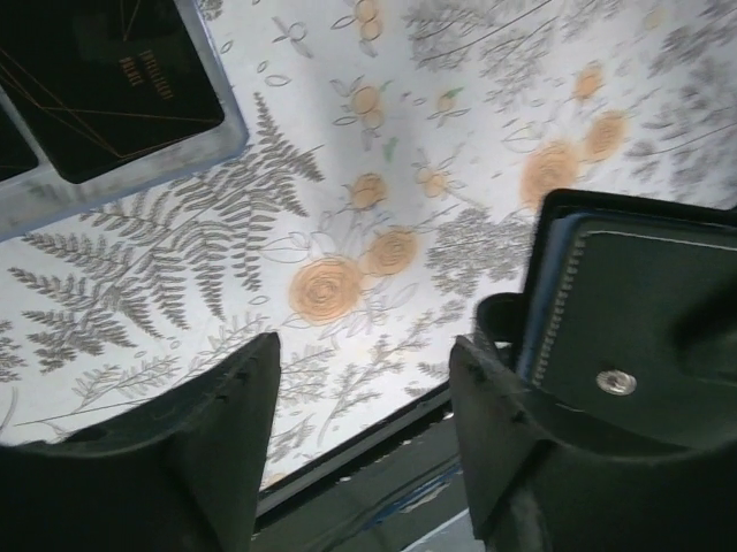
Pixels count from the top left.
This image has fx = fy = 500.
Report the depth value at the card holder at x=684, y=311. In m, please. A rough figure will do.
I'd estimate 0.13 meters.
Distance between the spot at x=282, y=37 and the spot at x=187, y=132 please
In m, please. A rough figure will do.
~0.07 meters
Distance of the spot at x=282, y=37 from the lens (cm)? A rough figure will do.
20 centimeters from the camera.
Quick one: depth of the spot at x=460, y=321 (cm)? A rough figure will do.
Around 32 centimeters.
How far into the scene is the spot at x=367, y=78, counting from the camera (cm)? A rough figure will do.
Roughly 22 centimeters.
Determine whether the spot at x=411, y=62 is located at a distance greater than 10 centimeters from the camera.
Yes.
